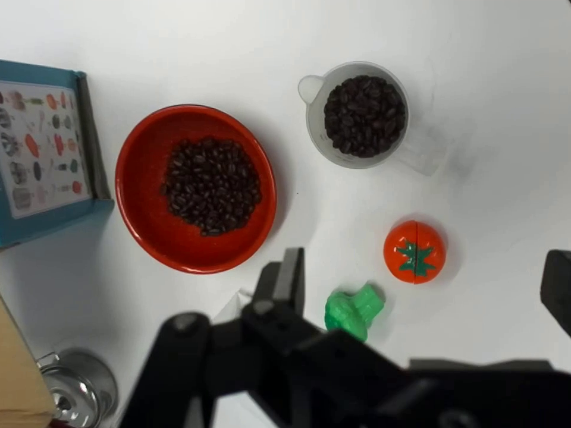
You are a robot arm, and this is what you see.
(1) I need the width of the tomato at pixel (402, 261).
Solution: It measures about 5.8 centimetres.
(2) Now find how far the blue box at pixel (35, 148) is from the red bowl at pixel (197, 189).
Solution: That's roughly 14.5 centimetres.
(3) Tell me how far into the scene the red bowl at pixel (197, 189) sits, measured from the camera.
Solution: Depth: 46.1 centimetres.
